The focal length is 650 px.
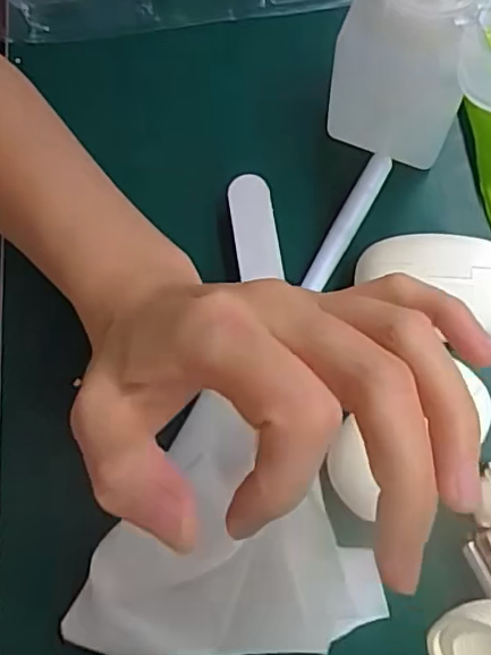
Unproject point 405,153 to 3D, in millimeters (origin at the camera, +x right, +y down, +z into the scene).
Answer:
(72, -78, 278)

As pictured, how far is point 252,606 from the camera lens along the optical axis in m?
0.256

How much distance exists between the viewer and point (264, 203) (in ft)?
0.927

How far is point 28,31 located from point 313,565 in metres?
0.274

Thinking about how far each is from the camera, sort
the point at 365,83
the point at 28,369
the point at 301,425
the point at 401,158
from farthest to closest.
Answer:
1. the point at 28,369
2. the point at 401,158
3. the point at 365,83
4. the point at 301,425

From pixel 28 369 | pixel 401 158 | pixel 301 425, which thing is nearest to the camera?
pixel 301 425

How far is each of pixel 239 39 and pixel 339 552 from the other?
0.233 m

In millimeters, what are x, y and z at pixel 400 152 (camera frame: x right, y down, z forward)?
(70, -79, 279)

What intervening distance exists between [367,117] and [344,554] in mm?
175

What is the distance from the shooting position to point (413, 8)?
0.196 m

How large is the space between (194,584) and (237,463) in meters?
0.046

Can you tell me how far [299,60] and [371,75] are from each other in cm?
6.9

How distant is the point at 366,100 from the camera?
0.259m

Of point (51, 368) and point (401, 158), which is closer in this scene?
point (401, 158)

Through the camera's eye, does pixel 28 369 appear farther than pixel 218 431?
Yes

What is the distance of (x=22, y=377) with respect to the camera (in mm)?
458

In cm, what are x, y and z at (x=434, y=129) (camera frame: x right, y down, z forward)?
(7.7, -8.0, 25.0)

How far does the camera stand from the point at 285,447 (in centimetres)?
14.6

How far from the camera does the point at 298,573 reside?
0.256m

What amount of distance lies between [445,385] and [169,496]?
6.8 centimetres

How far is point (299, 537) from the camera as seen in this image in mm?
259

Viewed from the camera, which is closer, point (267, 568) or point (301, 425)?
point (301, 425)

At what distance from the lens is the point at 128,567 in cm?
26.3
